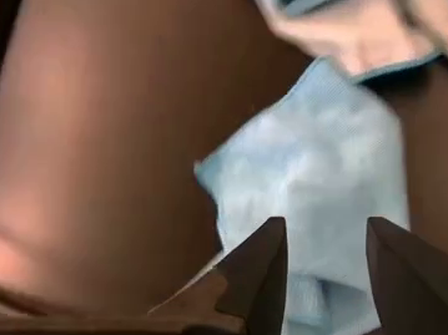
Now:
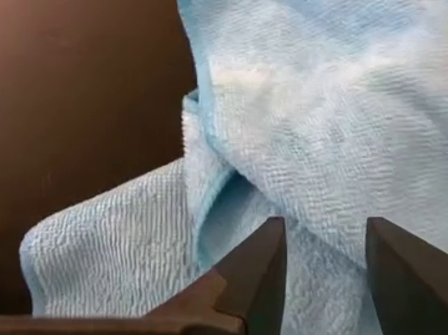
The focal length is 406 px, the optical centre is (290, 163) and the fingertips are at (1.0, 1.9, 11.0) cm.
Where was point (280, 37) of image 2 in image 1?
[249, 176]
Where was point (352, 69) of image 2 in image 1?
[284, 181]
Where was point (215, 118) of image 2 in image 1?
[229, 230]
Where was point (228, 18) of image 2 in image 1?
[224, 175]
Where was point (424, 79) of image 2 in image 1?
[317, 176]
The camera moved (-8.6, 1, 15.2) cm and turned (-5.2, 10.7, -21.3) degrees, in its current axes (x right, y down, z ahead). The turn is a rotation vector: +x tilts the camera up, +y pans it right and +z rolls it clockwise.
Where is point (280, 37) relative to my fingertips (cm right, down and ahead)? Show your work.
Match in image 1: (249, 176)
Lens distortion: small
Without the rotation = (249, 176) rotated by (5.2, -10.7, 21.3) degrees = (176, 109)
Shift in x = 176 - 280 = -104 px
Pixels from centre = 176 - 290 = -114 px
Depth = (focal length × move right - pixels from centre × move ahead) / shift = (406 × (-8.6) - (-114) × 15.2) / (-104) = (-3491.6 - (-1732.8)) / (-104) = -1758.8 / (-104) = 16.9 cm
Right of the camera = (x - centre x) × depth / focal length = (280 - 290) × 16.9 / 406 = -0.4 cm
Down from the camera = (y - centre y) × depth / focal length = (37 - 163) × 16.9 / 406 = -5.2 cm
Offset = (right, down, depth) - fingertips = (-0.4, -5.2, 16.9) - (1.0, 1.9, 11.0) = (-1.4, -7.1, 5.9) cm
Between the fingers? no
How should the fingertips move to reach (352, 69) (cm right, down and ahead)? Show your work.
Match in image 1: (284, 181)
Lens distortion: small
Without the rotation = (284, 181) rotated by (5.2, -10.7, 21.3) degrees = (209, 127)
Shift in x = 209 - 352 = -143 px
Pixels from centre = 209 - 290 = -81 px
Depth = (focal length × move right - pixels from centre × move ahead) / shift = (406 × (-8.6) - (-81) × 15.2) / (-143) = (-3491.6 - (-1231.2)) / (-143) = -2260.4 / (-143) = 15.8 cm
Right of the camera = (x - centre x) × depth / focal length = (352 - 290) × 15.8 / 406 = 2.4 cm
Down from the camera = (y - centre y) × depth / focal length = (69 - 163) × 15.8 / 406 = -3.7 cm
Offset = (right, down, depth) - fingertips = (2.4, -3.7, 15.8) - (1.0, 1.9, 11.0) = (1.4, -5.6, 4.8) cm
Between the fingers? no
